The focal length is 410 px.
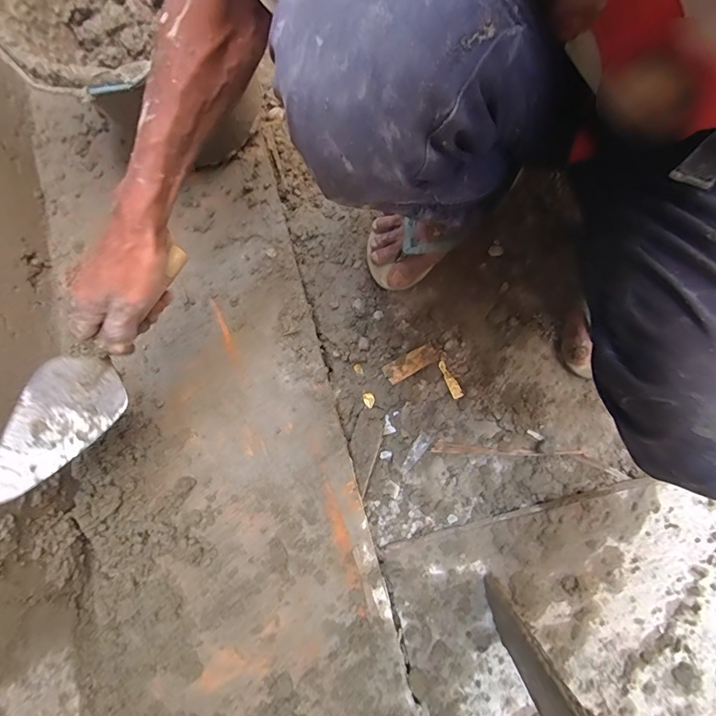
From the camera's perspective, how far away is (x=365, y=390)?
0.597 m

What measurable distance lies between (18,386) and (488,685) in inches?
26.31

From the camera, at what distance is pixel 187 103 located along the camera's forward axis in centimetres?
35.3

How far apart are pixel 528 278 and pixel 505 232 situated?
86 millimetres

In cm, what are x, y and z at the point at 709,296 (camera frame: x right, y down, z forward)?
(19.2, -3.4, 22.5)

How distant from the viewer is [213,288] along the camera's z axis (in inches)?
23.18

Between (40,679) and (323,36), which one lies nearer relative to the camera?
(323,36)

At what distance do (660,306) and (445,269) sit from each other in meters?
0.411

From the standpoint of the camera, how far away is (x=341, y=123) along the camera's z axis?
8.15 inches

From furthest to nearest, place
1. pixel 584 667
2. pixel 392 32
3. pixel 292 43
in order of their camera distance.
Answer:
1. pixel 584 667
2. pixel 292 43
3. pixel 392 32

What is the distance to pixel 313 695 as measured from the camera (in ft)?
1.586

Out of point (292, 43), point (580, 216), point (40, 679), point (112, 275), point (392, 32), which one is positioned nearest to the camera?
point (392, 32)

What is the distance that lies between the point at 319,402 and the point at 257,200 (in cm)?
31.8

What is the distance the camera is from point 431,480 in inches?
22.70

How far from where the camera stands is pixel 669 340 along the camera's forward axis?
8.98 inches

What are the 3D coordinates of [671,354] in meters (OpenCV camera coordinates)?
(0.170, -0.002, 0.223)

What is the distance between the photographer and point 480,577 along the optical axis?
0.520 meters

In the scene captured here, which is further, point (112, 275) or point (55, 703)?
point (55, 703)

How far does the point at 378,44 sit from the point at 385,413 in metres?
0.459

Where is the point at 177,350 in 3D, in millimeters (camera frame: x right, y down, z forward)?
(-251, -11, 570)

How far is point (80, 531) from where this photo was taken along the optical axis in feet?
1.622

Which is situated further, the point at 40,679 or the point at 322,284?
the point at 322,284

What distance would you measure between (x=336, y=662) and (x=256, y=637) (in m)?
0.101
